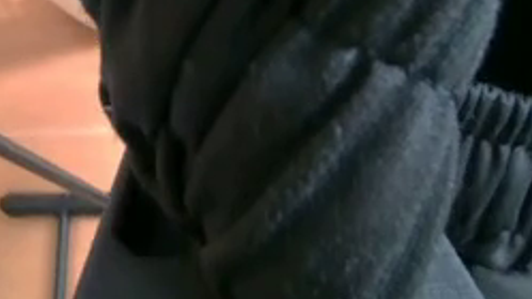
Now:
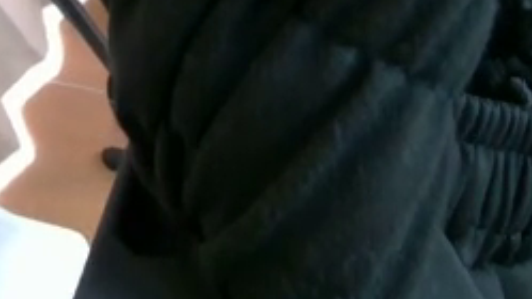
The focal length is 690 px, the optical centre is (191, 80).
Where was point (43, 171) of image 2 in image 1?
out of view
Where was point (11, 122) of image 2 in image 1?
out of view
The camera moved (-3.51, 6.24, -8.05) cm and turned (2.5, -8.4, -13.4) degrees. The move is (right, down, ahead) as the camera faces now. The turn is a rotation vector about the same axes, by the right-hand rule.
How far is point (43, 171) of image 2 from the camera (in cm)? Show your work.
Same point in image 1: out of view, so can't triangulate
Estimated depth ≈ 137.8 cm
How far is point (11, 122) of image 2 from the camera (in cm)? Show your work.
Same point in image 1: out of view, so can't triangulate
Estimated depth ≈ 135.8 cm
